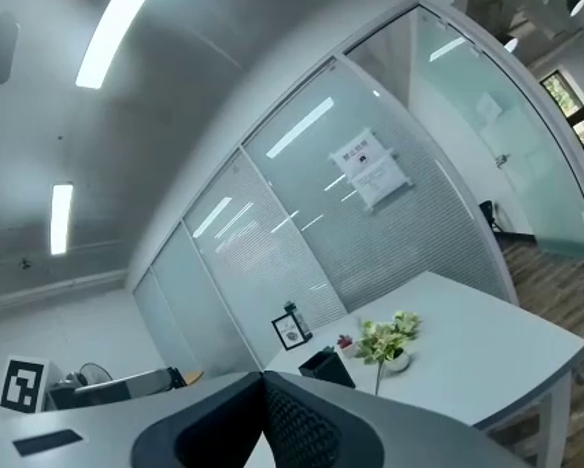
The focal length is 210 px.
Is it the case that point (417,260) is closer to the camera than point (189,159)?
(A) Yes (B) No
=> (A)
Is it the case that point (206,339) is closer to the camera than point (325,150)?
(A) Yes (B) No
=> (B)
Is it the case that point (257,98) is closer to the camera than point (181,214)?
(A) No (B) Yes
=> (B)
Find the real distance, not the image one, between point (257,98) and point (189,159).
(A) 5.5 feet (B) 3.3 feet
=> (B)
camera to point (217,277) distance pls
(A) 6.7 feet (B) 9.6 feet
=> (A)
